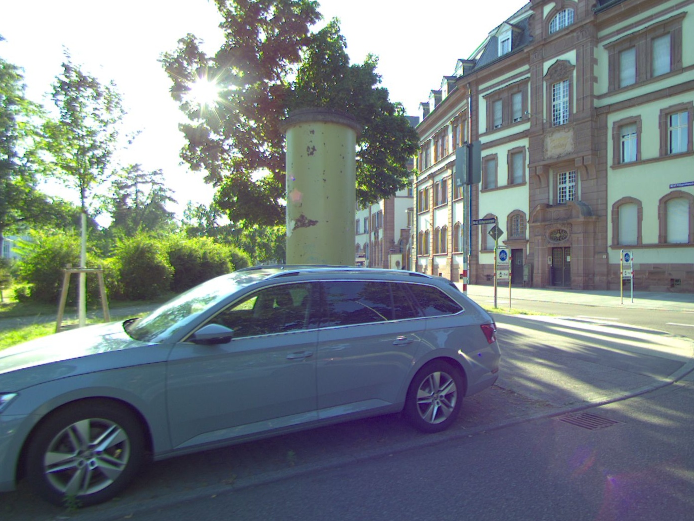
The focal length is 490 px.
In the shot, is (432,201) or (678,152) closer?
(678,152)

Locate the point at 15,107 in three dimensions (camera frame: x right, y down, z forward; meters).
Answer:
(-6.01, -2.67, 9.39)

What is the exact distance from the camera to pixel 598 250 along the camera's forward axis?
27.1 metres

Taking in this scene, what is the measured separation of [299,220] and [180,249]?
15.4 m

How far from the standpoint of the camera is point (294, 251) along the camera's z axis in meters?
9.29

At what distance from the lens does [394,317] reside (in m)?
4.53

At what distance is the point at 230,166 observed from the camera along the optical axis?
18.1m

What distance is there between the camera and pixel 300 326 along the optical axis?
13.3 ft

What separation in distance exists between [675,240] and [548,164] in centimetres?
923

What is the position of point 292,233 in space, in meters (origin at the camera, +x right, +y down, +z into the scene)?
(-1.02, -0.50, 9.39)

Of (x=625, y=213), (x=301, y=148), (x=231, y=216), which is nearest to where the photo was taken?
(x=301, y=148)

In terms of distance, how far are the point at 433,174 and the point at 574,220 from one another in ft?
66.6

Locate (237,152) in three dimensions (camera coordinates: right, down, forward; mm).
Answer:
(-3892, -3728, 17933)

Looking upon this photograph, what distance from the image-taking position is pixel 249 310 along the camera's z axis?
5.45 meters

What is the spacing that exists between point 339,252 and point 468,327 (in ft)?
15.9

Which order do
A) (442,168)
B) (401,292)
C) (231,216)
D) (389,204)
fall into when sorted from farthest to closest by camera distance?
(389,204)
(442,168)
(231,216)
(401,292)

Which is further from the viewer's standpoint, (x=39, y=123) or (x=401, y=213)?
(x=401, y=213)

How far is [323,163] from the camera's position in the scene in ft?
30.4

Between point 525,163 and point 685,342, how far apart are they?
24492mm

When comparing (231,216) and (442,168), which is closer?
(231,216)

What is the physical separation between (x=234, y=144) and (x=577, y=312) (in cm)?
1343

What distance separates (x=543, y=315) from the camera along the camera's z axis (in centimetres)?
1284

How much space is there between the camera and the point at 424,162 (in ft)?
163
